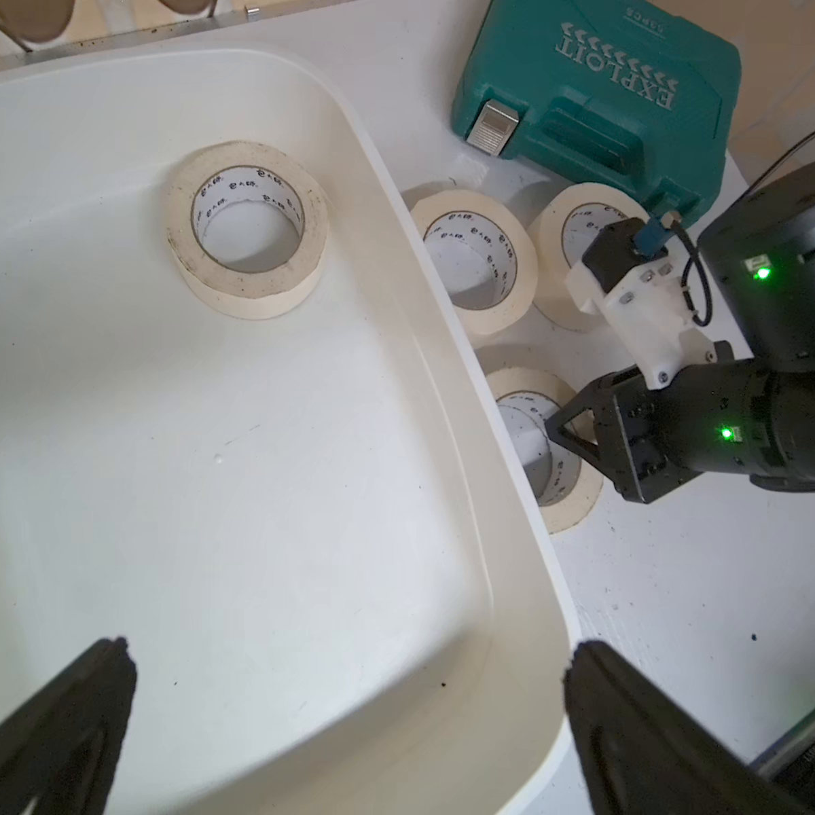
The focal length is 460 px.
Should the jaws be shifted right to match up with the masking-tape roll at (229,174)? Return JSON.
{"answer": false}
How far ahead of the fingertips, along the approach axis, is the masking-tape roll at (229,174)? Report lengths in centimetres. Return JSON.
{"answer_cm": 31}
